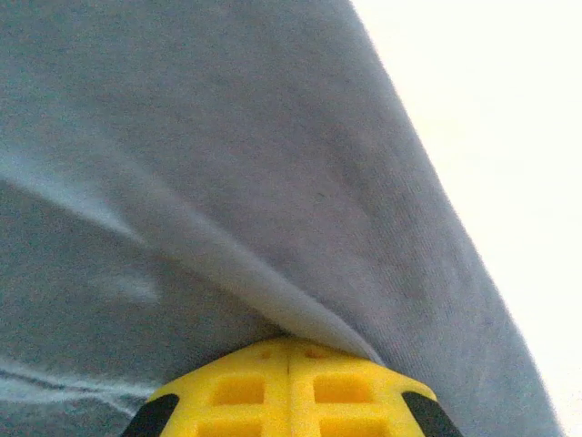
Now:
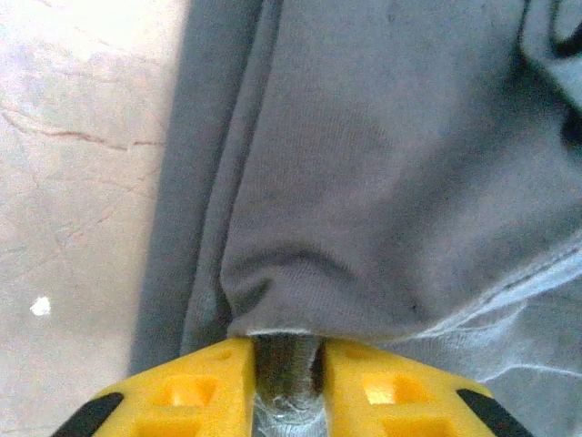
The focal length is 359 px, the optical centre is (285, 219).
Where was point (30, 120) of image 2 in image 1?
out of view
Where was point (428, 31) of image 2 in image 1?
out of view
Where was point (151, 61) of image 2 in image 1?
out of view
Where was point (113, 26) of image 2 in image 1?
out of view
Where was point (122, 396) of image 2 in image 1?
on the gripper
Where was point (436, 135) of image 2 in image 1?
out of view
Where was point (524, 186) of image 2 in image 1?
out of view
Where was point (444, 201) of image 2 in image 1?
out of view
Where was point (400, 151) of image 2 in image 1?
out of view
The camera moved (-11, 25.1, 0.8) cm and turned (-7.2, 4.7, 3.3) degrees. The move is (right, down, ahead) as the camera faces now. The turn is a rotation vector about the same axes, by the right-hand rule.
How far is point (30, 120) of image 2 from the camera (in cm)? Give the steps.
Match in image 1: out of view, so can't triangulate
Depth by eye ≈ 7.8 cm
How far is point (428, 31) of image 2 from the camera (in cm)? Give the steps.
Match in image 1: out of view, so can't triangulate
Depth by eye ≈ 10.2 cm
